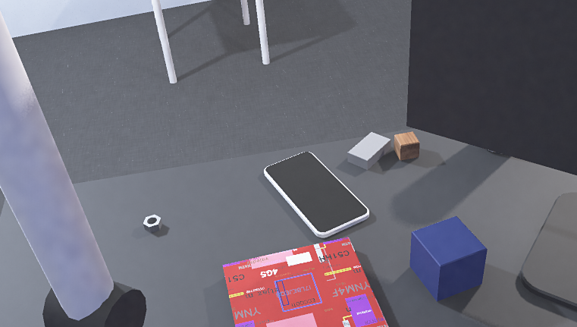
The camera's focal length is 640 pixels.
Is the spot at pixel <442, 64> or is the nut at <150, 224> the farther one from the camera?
The nut at <150, 224>.
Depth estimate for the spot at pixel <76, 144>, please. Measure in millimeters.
~2252 millimetres.
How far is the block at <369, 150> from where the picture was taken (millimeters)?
~843 millimetres.
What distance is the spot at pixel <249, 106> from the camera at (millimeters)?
~2354 millimetres.
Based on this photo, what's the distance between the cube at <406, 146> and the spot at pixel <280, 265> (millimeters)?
~249 millimetres.
